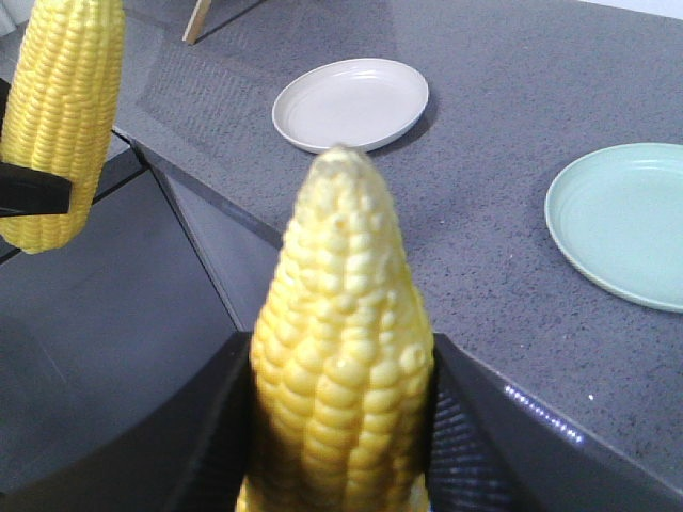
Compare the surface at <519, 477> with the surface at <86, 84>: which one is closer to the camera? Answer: the surface at <519, 477>
